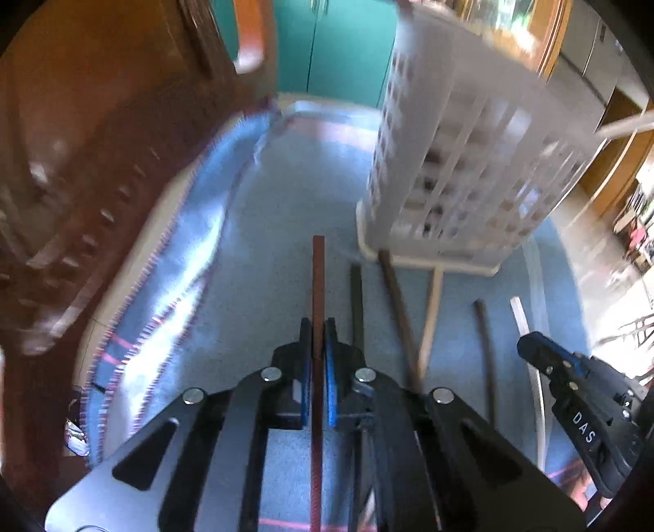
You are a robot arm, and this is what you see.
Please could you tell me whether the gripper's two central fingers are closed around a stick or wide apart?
Closed around a stick
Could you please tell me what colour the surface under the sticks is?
Blue-grey
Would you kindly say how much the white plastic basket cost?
I can't tell from the photo.
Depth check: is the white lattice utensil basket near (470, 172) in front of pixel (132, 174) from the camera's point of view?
no
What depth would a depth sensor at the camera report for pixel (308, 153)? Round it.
22 centimetres
